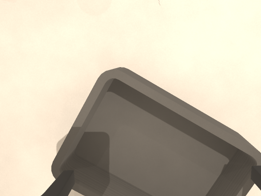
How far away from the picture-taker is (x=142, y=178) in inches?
7.33

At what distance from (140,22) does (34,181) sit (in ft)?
0.491

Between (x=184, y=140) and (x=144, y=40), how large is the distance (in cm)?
8.0

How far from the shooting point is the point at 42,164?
19.5cm

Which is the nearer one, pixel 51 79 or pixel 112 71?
pixel 112 71

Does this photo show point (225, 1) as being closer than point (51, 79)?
Yes

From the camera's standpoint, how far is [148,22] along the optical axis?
0.169 meters

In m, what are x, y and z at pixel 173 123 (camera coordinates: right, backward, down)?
(0.032, -0.176, 0.019)

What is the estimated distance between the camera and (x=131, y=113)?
0.178 metres

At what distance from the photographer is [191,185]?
0.183 metres

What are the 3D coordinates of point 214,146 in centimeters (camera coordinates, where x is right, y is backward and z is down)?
(6.4, -17.6, 3.6)

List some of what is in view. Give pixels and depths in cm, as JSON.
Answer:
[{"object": "tray", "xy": [153, 149], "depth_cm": 18.1}]

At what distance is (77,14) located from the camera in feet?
0.568

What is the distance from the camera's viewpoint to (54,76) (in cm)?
18.2

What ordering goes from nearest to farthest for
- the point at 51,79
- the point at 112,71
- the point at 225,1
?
the point at 112,71 < the point at 225,1 < the point at 51,79

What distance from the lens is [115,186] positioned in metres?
0.174

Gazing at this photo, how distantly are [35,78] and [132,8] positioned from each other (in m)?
0.088

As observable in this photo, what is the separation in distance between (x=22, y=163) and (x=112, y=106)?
0.286ft
